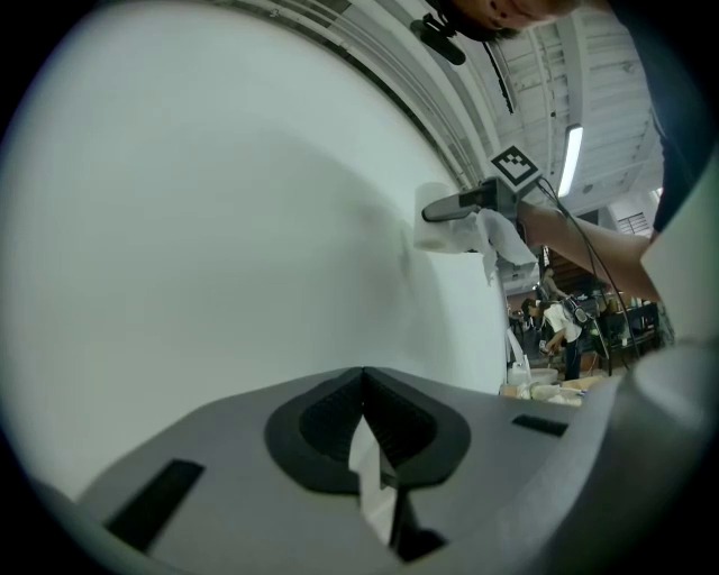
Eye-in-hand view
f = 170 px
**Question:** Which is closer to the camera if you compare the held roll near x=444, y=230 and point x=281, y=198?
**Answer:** point x=281, y=198

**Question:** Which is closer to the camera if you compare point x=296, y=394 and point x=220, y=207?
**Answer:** point x=296, y=394

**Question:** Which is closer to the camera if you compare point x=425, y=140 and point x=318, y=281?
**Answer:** point x=318, y=281

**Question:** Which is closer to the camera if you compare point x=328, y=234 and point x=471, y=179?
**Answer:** point x=328, y=234

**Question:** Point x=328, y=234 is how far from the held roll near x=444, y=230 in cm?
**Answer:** approx. 17.5 cm

